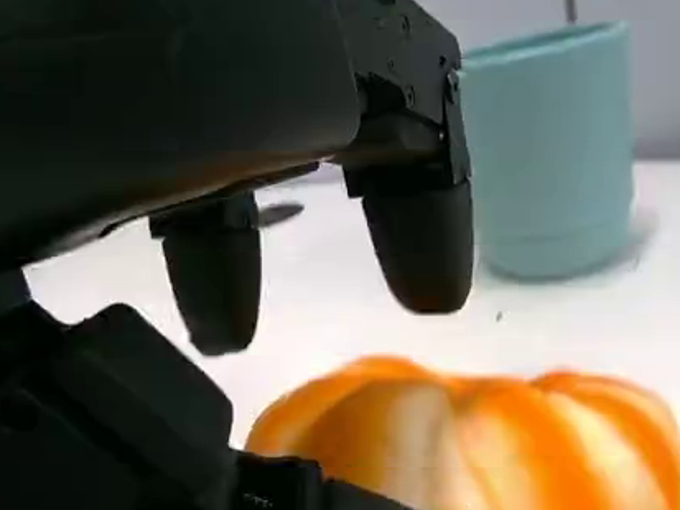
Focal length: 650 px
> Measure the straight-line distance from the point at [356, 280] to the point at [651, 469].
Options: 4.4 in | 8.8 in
8.8 in
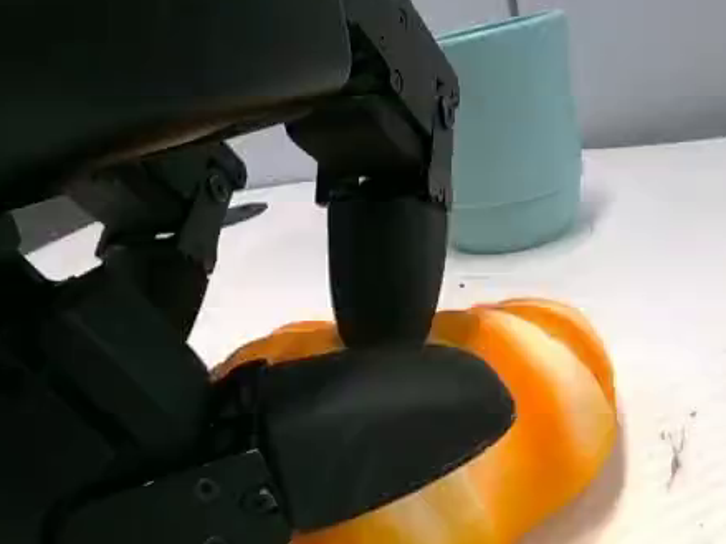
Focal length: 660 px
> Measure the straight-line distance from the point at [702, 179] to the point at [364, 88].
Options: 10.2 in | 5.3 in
10.2 in
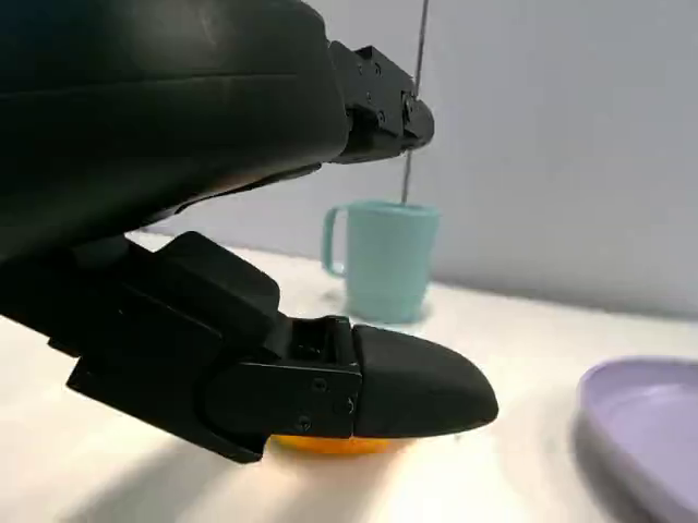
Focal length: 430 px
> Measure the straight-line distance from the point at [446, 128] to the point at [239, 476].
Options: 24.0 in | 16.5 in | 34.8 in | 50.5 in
16.5 in
